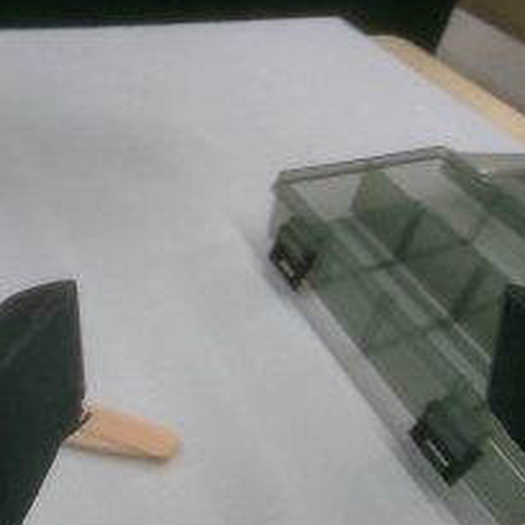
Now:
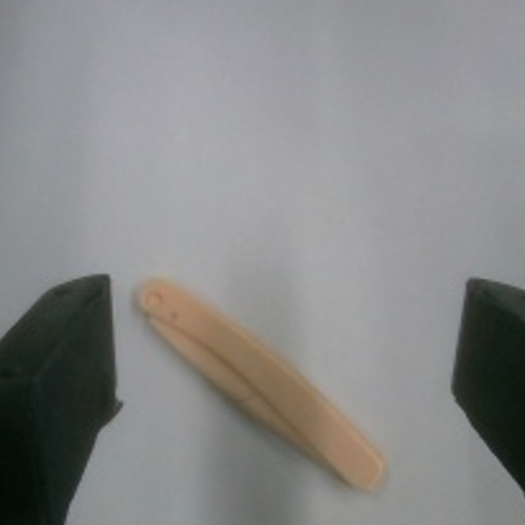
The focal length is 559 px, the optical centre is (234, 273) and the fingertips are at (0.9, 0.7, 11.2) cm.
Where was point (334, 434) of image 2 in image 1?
[129, 427]
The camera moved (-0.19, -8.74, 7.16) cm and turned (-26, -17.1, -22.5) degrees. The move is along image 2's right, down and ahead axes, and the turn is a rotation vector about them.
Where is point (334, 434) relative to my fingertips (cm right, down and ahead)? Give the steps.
In image 1: (129, 427)
Lens distortion: small
Corrected for the turn = (129, 427) rotated by (26, 17.1, 22.5) degrees = (296, 155)
Parallax in y = 155 - 434 = -279 px
Pixels from centre = 155 - 273 = -118 px
Depth = (focal length * move down - pixels from centre * move ahead) / parallax = (559 * (-8.74) - (-118) * 7.16) / (-279) = (-4885.66 - (-844.88)) / (-279) = -4040.78 / (-279) = 14.5 cm
Right of the camera = (x - centre x) * depth / focal length = (334 - 234) * 14.5 / 559 = 2.6 cm
Down from the camera = (y - centre y) * depth / focal length = (434 - 273) * 14.5 / 559 = 4.2 cm
From the fingertips = (right, down, depth) - fingertips = (2.6, 4.2, 14.5) - (0.9, 0.7, 11.2) = (1.7, 3.5, 3.3) cm
Is that point where the fingertips would close? no
